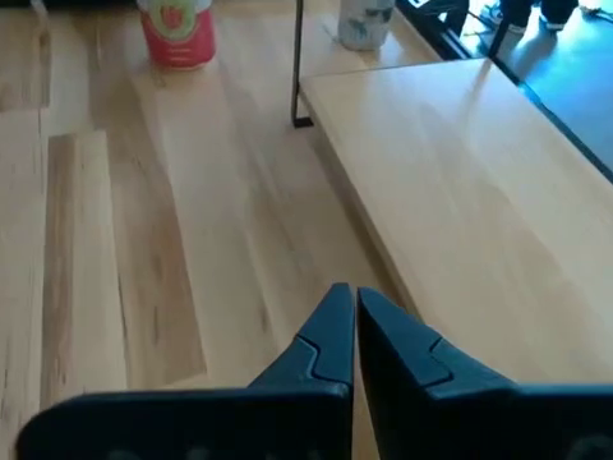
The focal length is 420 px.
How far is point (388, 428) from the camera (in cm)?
7.5
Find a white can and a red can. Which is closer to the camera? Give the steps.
White can: pixel (363, 30), depth ~ 44.9 cm
Red can: pixel (176, 19), depth ~ 36.8 cm
Comparison: 36.8 < 44.9
Answer: red can
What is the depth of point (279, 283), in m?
0.284
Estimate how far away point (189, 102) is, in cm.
38.6
